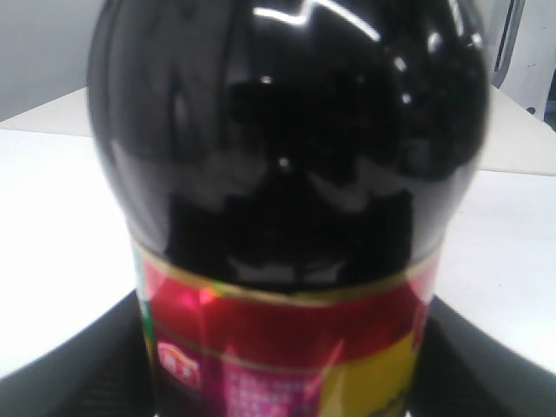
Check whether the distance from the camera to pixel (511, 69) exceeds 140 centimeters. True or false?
True

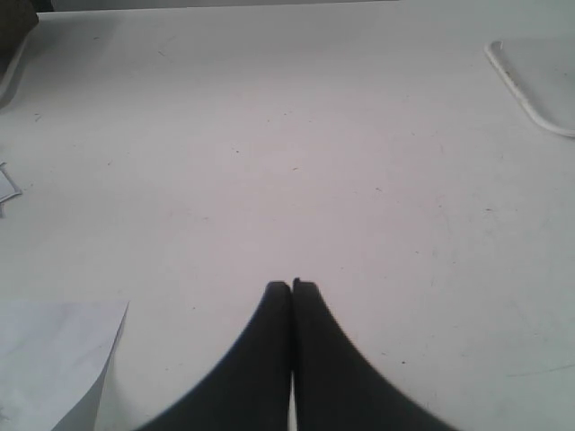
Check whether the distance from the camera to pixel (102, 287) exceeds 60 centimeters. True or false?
False

